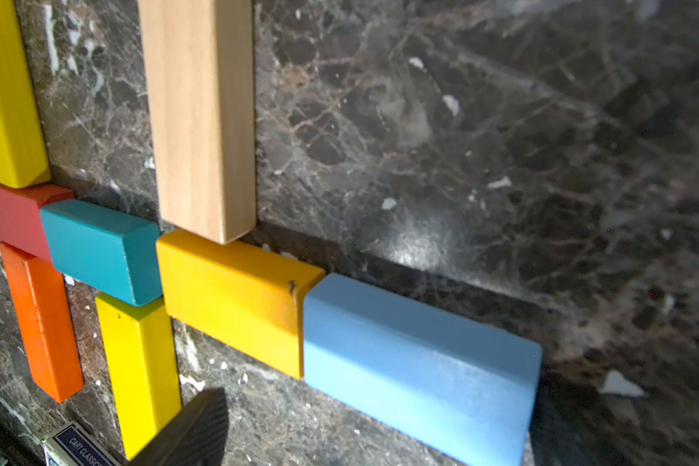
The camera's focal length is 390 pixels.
Still short of the dull yellow block at column 138, row 343 after the jaws advance 0.07 meters straight ahead? (yes/no) Answer: No.
In the wrist view, how should the gripper be shifted to sit in line with the light blue block at column 439, row 374? Answer in a sentence. Answer: Aiming the tool tip at the light blue block at column 439, row 374 without moving forward requires 0.015 meters to the right and 0.010 meters up.
How far do I need to slide sideways to line up with the dull yellow block at column 138, row 343? Answer in a sentence. Answer: The sideways correction needed to align the end effector with the dull yellow block at column 138, row 343 is 0.097 meters to the left.
In this picture, how far from the camera is the light blue block at column 439, row 374? Answer in a sentence. Answer: The light blue block at column 439, row 374 sits 0.091 meters from the camera.
